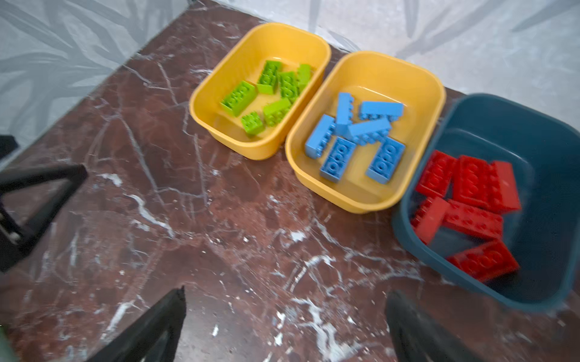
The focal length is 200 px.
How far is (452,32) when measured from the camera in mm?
341

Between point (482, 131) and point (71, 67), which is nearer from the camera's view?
point (482, 131)

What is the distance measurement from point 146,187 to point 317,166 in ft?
0.97

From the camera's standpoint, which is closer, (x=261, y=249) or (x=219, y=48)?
(x=261, y=249)

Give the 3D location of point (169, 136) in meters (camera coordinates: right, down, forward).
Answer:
(-0.216, -0.082, 0.393)

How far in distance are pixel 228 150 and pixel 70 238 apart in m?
0.29

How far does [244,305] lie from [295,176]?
191mm

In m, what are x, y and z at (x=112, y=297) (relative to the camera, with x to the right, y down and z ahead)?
(-0.243, 0.155, 0.294)

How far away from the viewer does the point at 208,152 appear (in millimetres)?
372

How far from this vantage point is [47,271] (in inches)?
12.45

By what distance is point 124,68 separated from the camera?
479 millimetres

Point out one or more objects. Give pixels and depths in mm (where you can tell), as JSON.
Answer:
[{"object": "blue legos", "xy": [337, 158], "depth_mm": 325}, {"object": "red legos", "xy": [470, 180], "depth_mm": 291}, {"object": "dark blue tub", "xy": [549, 141]}, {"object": "green legos", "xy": [239, 97], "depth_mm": 386}]

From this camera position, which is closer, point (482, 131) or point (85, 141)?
point (482, 131)

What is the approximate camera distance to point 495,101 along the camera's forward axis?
0.937 feet

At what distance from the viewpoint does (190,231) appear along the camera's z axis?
0.32 m

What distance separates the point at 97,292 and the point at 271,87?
41.3cm

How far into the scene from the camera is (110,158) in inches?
15.17

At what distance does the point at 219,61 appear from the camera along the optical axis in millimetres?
460
